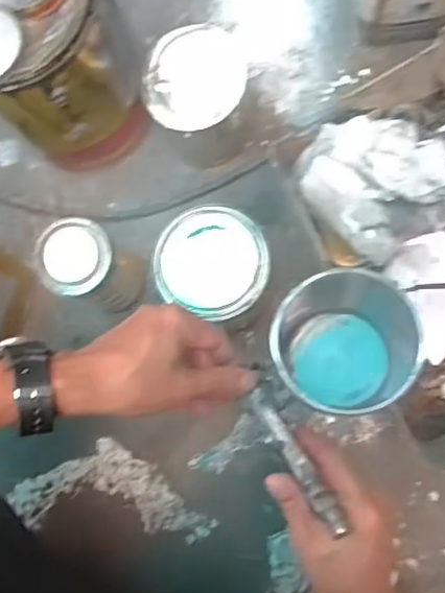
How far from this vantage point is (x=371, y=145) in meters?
0.60

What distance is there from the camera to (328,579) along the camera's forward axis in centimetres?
40.7

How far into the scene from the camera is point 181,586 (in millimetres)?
632

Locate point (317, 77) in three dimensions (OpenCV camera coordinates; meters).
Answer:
(0.104, -0.240, 0.728)

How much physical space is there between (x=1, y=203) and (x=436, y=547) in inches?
24.54

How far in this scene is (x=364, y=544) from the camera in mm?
411

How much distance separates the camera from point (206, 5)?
74.1cm

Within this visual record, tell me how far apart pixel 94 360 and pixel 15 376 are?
4.9 centimetres

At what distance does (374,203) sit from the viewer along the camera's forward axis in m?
0.58

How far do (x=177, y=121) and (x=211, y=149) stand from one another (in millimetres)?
114

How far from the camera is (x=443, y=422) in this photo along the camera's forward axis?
62.9 centimetres

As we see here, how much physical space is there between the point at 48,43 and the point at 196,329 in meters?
0.28

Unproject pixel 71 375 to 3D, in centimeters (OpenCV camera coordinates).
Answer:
(-9.3, 5.0, 37.0)

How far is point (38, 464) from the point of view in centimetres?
75.1

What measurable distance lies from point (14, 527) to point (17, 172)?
18.41 inches

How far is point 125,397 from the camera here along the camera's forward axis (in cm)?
38.0

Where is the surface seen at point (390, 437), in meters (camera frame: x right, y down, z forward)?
(0.171, 0.148, 0.626)

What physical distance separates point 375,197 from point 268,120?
0.612 ft
